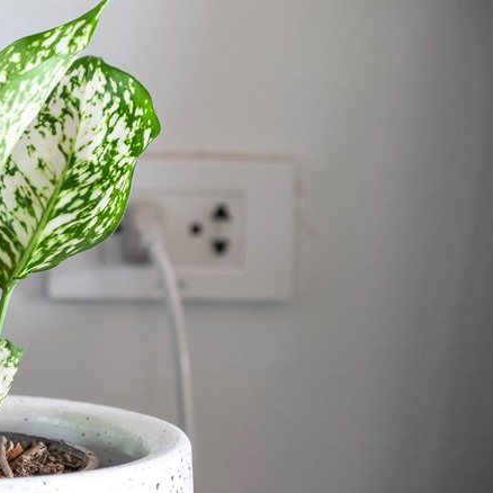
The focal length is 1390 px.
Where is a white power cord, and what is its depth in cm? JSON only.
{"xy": [157, 252], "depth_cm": 63.9}
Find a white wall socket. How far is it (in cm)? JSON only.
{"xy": [199, 233], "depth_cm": 67.0}
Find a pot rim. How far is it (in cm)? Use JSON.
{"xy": [17, 409], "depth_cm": 52.1}
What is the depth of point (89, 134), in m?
0.445
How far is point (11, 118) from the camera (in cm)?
41.4
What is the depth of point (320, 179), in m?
0.681
